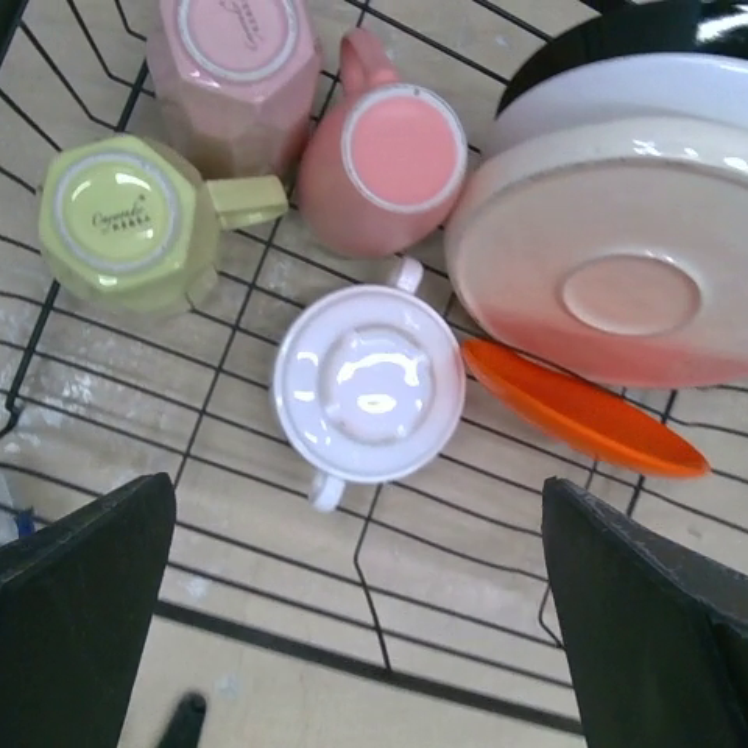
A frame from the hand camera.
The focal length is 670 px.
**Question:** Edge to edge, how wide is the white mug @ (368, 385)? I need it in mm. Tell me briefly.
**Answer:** To fit around the white mug @ (368, 385), the fingers should spread 105 mm.

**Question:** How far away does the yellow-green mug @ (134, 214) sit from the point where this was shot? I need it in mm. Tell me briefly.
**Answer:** From the viewpoint of this photo, the yellow-green mug @ (134, 214) is 270 mm away.

